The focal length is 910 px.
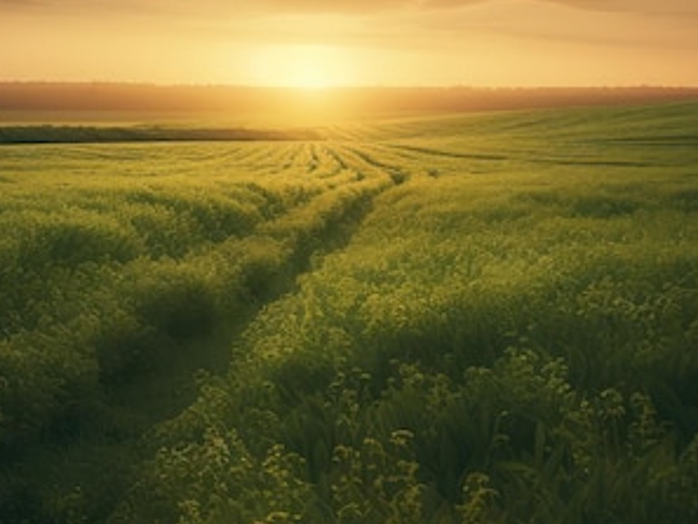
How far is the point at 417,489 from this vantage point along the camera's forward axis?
3841 mm

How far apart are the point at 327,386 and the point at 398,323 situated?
131cm

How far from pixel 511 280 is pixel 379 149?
5763cm

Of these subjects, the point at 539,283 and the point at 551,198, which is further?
the point at 551,198

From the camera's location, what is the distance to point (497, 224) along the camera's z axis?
1776cm

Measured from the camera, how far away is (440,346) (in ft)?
23.9

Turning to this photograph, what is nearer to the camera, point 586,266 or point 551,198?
point 586,266

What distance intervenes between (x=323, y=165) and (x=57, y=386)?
38.2 meters

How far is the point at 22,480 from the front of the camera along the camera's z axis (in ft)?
21.0

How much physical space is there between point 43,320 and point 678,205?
15.3m

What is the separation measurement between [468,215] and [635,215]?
3.37 m

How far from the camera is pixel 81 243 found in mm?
13927

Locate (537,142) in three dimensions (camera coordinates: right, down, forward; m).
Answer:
(13.30, -8.53, 67.13)

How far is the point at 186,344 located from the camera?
11.0m

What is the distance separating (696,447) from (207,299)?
334 inches

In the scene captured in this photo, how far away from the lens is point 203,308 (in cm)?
1184

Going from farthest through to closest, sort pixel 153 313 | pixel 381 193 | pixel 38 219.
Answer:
pixel 381 193
pixel 38 219
pixel 153 313

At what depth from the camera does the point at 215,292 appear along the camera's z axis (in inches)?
476

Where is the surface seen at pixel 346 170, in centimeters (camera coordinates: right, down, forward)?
(-18, -435, 4358)

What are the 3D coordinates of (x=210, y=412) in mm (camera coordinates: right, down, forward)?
(-1012, 1098, 6502)

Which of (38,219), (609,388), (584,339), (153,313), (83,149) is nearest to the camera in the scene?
(609,388)

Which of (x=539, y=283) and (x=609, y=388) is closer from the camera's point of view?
(x=609, y=388)

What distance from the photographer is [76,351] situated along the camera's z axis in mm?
8694
